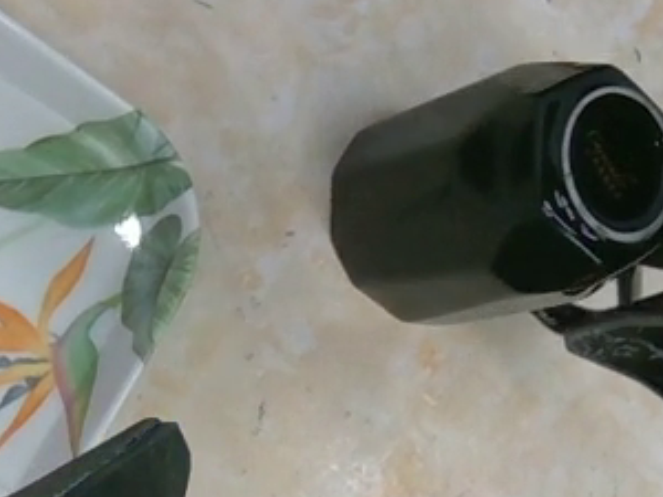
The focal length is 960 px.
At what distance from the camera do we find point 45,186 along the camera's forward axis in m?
0.31

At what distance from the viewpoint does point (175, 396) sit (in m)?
0.33

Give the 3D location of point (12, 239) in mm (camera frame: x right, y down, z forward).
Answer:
(-96, -2, 306)

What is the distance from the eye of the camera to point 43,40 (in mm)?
316

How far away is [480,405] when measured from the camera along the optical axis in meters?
0.38

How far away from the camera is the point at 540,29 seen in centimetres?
41.6

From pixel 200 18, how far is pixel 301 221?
0.08 metres

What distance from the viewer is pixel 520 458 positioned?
384 millimetres

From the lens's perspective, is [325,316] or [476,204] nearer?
[476,204]

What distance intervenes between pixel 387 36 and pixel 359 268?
0.314 feet

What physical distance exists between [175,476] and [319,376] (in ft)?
0.66

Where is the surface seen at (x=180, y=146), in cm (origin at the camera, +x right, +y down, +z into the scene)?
(-5.0, -3.4, 33.8)

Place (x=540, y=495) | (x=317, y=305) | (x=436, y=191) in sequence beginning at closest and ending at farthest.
(x=436, y=191) → (x=317, y=305) → (x=540, y=495)

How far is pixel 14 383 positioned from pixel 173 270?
59 millimetres

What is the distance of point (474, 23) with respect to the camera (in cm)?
40.1

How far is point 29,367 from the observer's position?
0.30 meters

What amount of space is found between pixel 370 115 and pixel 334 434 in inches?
4.79

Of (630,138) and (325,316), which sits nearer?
(630,138)

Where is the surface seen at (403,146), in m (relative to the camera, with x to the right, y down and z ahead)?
(0.025, -0.033, 0.320)

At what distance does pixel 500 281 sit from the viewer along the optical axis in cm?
29.4

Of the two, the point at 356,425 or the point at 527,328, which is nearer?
the point at 356,425

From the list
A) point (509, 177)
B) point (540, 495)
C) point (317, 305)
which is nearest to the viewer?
point (509, 177)

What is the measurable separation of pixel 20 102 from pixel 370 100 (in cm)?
12.6
